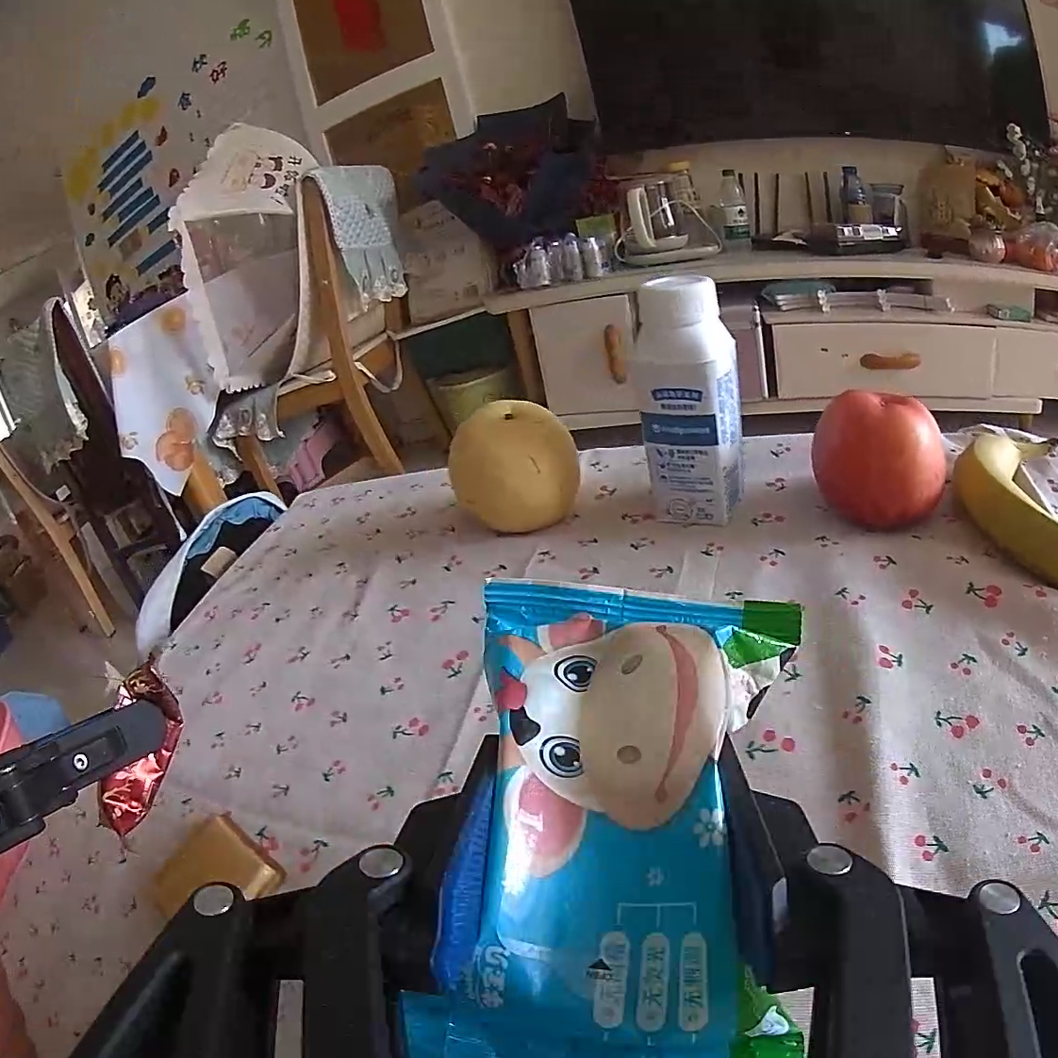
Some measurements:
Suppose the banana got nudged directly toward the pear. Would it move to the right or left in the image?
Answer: Left
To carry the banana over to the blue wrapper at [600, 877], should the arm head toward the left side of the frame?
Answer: Yes
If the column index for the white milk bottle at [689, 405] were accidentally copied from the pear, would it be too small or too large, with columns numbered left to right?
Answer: Too small
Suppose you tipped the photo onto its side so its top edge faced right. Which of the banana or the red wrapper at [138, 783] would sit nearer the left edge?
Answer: The red wrapper
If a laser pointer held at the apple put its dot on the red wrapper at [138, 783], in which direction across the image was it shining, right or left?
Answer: Left
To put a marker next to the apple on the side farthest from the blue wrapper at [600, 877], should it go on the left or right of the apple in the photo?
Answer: Right
